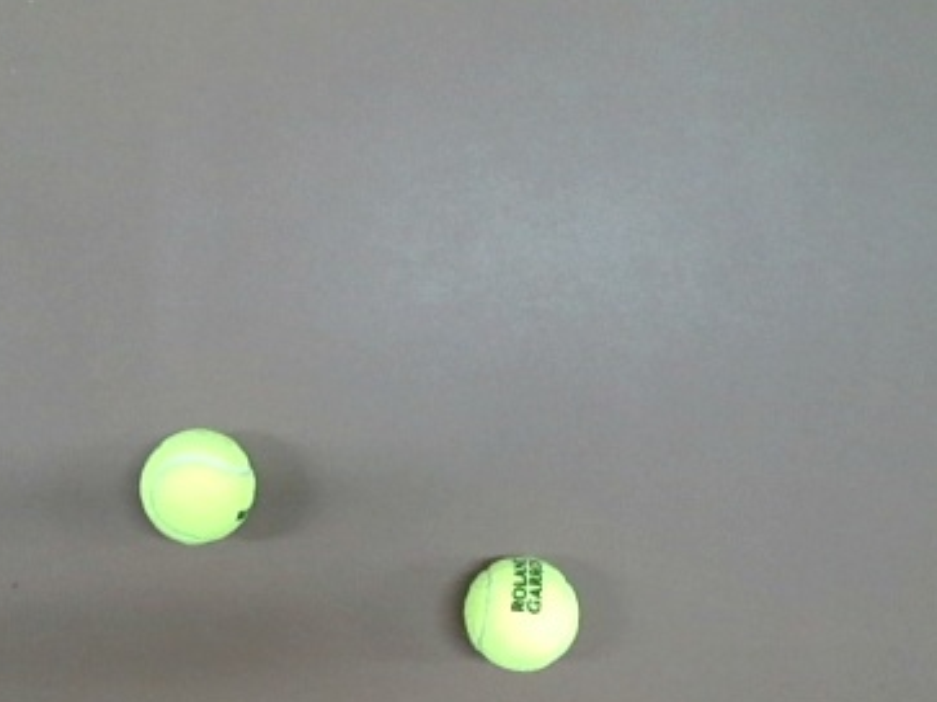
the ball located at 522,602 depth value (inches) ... 22.9
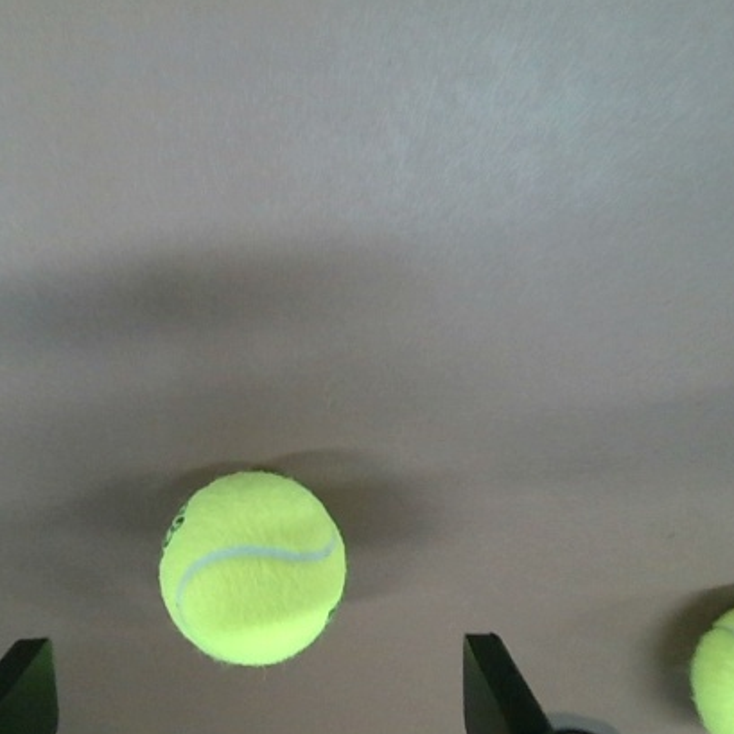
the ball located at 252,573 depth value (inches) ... 9.0
